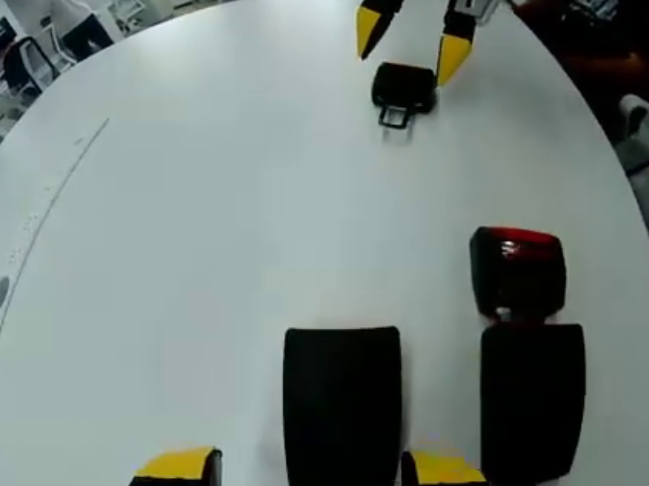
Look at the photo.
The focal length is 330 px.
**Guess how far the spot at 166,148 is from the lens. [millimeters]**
about 259 millimetres

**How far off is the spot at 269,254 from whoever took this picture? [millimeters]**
about 189 millimetres

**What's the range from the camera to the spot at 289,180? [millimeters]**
about 217 millimetres

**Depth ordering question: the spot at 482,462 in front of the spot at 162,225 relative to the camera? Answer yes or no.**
yes

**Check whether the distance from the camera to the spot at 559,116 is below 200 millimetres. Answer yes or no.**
no

